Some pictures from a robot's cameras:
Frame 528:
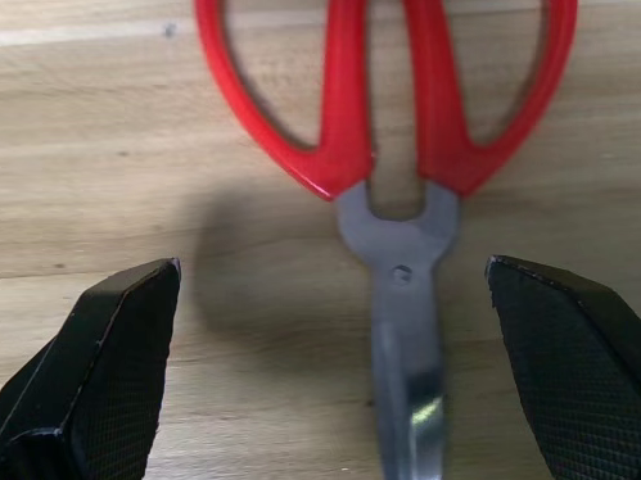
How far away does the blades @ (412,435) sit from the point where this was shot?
10.3 centimetres

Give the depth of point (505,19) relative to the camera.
12.8 centimetres

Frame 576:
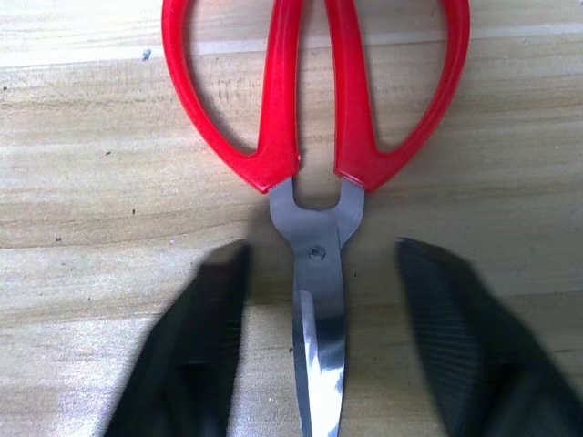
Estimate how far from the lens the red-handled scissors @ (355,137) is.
10.3 centimetres

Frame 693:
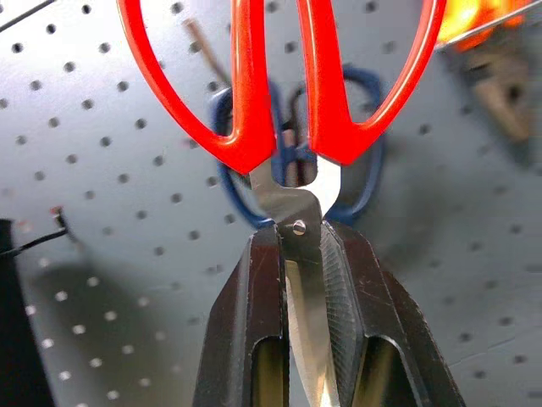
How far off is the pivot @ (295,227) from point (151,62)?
6.0 centimetres

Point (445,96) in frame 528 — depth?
11.9 centimetres

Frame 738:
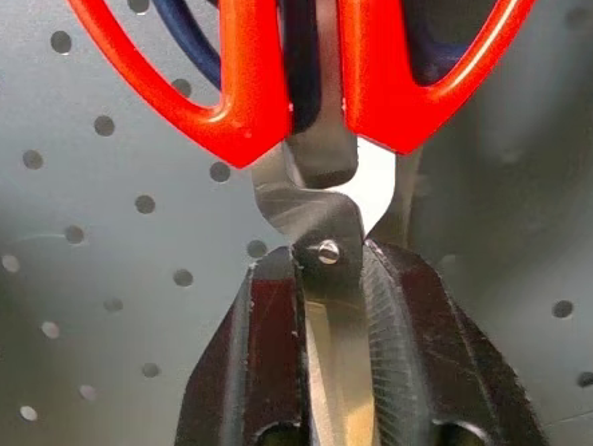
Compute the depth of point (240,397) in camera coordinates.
6.5 centimetres

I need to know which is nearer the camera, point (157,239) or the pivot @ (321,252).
The pivot @ (321,252)

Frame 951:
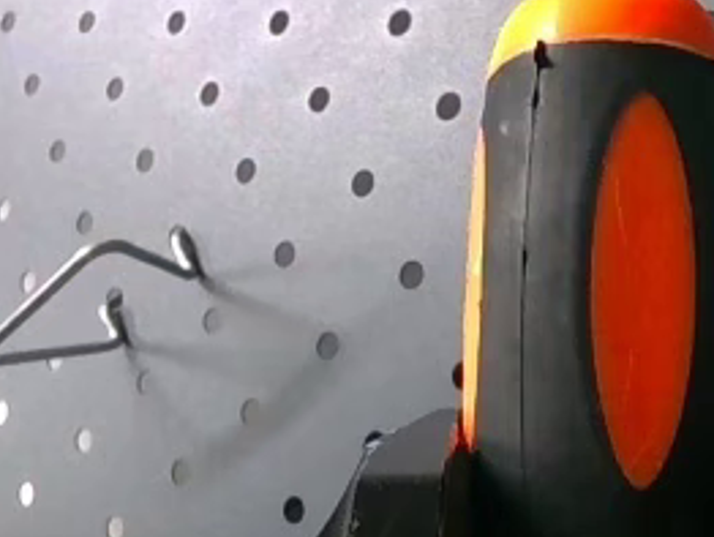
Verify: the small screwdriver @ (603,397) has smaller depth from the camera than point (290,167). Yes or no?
Yes

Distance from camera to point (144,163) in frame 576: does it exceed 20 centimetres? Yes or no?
No

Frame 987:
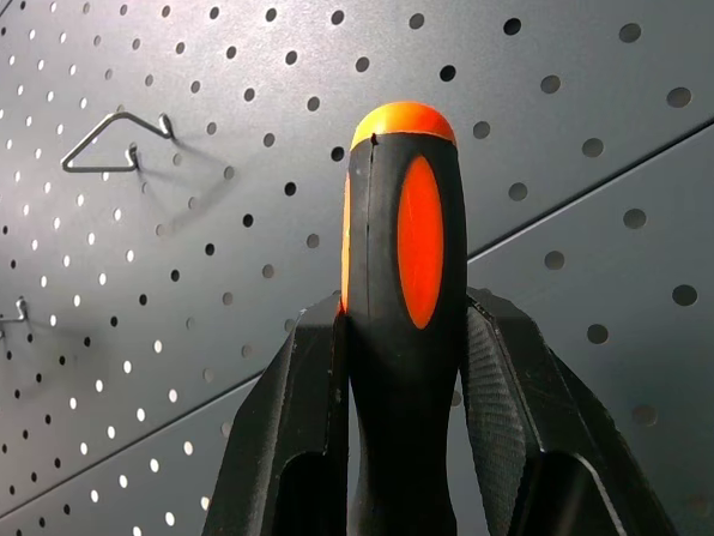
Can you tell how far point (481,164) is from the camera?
16.3 centimetres

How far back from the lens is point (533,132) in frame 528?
12.5 centimetres

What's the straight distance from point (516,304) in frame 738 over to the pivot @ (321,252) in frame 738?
9.1 centimetres

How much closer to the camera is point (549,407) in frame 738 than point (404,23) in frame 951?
5.7 centimetres

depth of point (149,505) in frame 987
23.1 centimetres

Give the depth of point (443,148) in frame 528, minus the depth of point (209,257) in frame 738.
-4.0 centimetres

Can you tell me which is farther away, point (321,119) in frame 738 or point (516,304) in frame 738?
Point (516,304) in frame 738

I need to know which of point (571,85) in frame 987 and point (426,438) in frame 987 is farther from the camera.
Point (571,85) in frame 987

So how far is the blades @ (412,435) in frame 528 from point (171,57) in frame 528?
10.4 centimetres

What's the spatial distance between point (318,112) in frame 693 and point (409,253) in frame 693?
14.6 centimetres

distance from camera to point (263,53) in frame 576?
10.9 centimetres

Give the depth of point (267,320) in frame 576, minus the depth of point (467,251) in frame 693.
-9.9 centimetres

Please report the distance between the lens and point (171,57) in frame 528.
12.4 centimetres

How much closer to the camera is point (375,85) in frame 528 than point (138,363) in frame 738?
5.0 centimetres

